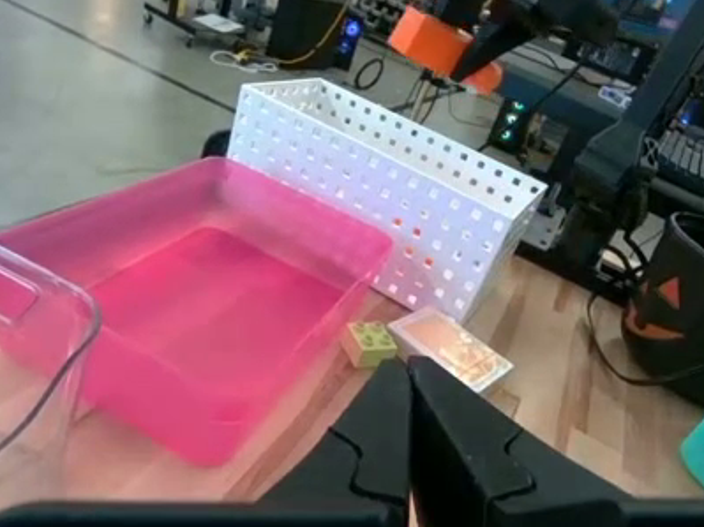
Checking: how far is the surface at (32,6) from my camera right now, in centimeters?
423.3 centimeters
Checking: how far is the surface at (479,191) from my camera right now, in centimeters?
59.3 centimeters
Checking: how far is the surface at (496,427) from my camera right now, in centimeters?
7.5 centimeters
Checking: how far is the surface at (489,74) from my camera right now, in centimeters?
49.6 centimeters
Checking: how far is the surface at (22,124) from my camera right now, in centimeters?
264.7 centimeters
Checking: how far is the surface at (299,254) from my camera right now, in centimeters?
52.9 centimeters
